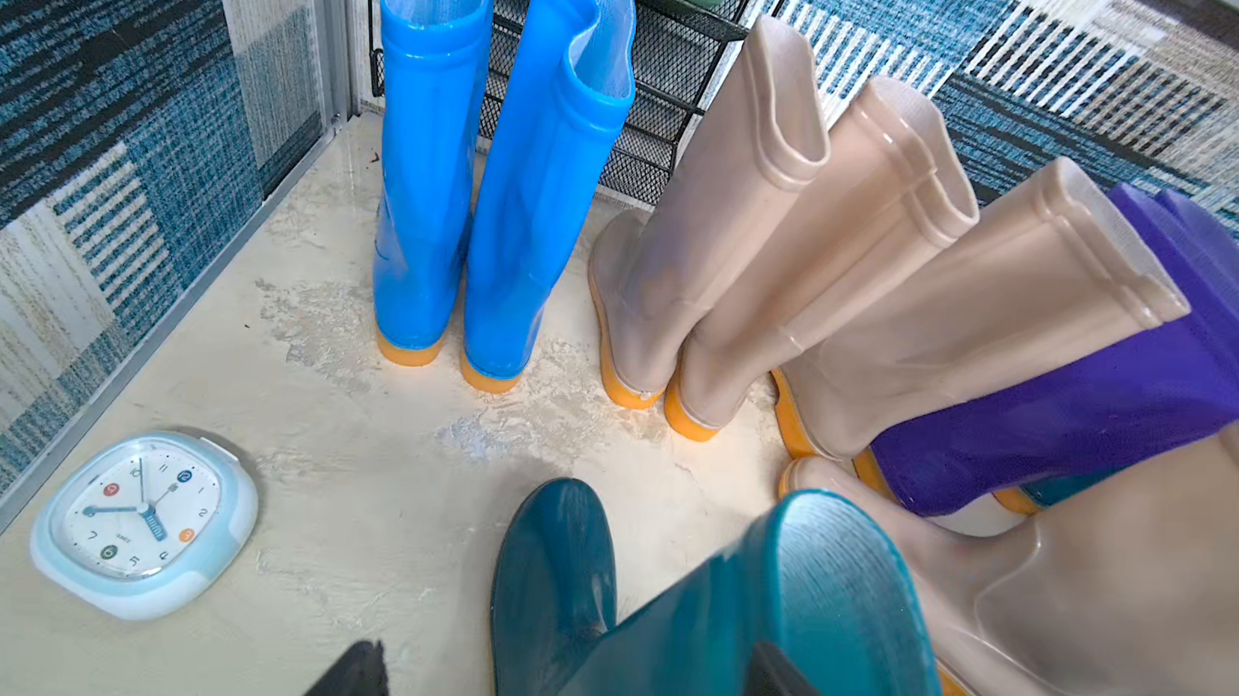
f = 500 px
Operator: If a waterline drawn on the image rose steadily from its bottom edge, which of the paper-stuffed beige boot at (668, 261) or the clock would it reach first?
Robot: the clock
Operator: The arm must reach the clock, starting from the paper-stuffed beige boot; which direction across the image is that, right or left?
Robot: left
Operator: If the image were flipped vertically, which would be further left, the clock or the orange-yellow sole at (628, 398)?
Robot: the clock
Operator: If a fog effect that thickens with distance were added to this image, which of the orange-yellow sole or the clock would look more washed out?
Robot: the orange-yellow sole
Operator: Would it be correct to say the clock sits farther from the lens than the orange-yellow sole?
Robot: no
